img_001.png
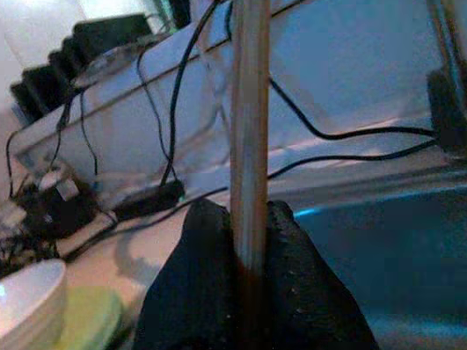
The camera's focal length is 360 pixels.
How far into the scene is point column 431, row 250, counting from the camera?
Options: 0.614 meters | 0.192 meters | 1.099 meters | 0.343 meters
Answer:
0.343 meters
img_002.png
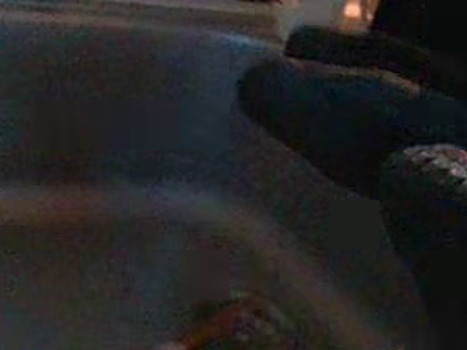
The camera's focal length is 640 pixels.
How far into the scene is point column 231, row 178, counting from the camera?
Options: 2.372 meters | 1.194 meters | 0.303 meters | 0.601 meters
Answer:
0.601 meters
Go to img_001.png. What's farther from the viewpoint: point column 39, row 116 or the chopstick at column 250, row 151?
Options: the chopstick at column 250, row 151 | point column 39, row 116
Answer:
point column 39, row 116
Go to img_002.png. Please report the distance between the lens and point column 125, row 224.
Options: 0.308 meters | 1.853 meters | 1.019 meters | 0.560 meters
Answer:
0.560 meters
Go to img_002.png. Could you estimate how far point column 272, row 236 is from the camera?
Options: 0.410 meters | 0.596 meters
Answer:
0.596 meters
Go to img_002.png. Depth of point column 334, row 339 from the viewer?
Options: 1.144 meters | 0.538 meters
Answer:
0.538 meters
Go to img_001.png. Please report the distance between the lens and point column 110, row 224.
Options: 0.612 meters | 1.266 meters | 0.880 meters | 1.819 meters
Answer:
0.612 meters
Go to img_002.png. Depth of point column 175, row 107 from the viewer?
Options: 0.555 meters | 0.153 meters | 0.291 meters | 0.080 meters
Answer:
0.555 meters
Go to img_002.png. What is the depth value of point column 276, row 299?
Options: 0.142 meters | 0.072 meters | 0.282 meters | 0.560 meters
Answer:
0.560 meters
